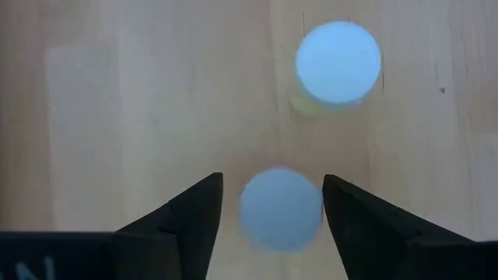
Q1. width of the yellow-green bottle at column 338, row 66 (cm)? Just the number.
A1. 2.6

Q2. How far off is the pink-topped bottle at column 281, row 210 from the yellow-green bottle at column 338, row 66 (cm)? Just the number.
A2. 4.9

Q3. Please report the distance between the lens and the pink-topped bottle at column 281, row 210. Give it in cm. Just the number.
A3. 8.1

